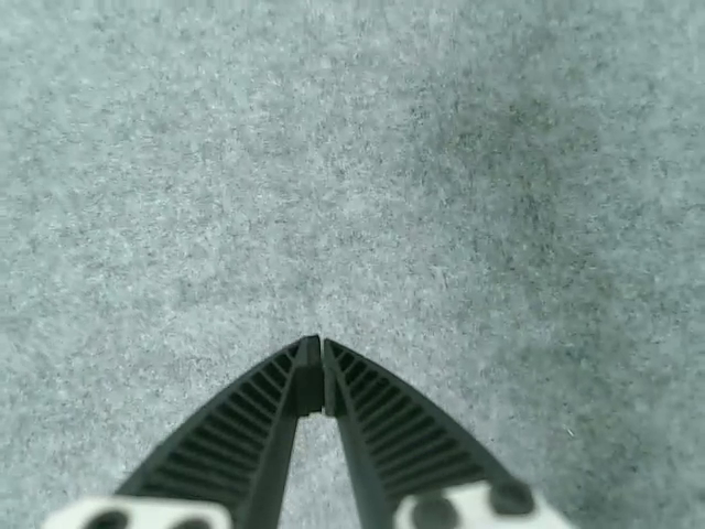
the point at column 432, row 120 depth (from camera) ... 27.9 cm
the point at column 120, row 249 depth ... 29.9 cm
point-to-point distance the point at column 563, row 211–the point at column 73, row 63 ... 30.1 cm
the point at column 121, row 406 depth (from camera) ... 29.7 cm
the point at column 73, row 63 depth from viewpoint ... 30.4 cm
